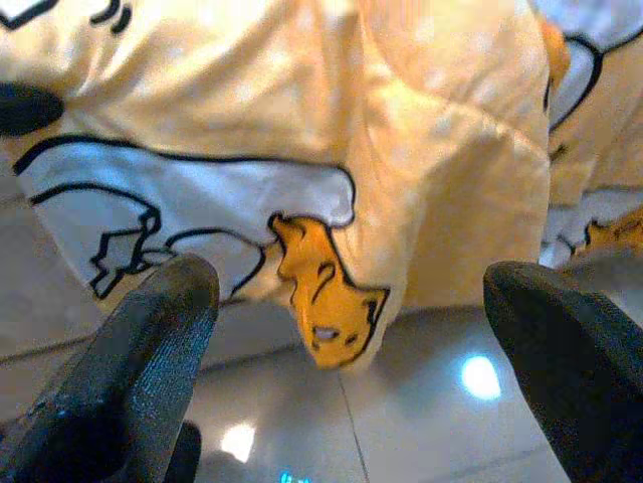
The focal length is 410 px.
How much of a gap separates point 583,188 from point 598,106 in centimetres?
11.4

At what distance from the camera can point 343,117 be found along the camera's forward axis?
9.97 inches

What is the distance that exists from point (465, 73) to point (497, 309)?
0.519ft

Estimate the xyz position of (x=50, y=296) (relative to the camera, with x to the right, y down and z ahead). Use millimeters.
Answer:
(-248, 51, 380)

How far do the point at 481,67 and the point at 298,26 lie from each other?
10.2 centimetres

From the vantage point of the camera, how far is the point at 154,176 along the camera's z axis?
270 mm

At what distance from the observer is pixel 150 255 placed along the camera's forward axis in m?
0.323

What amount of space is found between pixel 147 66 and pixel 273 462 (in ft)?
2.028

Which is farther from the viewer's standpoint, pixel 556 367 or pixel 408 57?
pixel 408 57

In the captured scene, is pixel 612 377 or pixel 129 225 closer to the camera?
pixel 612 377

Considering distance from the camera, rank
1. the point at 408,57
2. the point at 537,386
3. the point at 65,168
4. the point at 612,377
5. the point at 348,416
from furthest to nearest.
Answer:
the point at 348,416
the point at 65,168
the point at 408,57
the point at 537,386
the point at 612,377

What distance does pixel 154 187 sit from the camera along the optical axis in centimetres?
27.6

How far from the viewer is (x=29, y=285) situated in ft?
1.172

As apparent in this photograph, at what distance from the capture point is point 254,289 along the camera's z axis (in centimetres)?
39.1

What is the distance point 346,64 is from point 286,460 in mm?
621

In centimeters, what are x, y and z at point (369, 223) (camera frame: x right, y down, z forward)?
(3.1, -1.0, 25.8)

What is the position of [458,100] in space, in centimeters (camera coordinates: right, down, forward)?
(7.5, -7.5, 21.9)

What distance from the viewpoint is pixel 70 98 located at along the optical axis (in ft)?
0.766

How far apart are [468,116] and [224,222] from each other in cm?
18.6

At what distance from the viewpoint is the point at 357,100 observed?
240 millimetres

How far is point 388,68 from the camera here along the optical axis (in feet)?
0.722

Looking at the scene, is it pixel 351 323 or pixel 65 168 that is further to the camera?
pixel 351 323

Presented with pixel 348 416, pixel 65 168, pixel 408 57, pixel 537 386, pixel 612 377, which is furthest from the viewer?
pixel 348 416
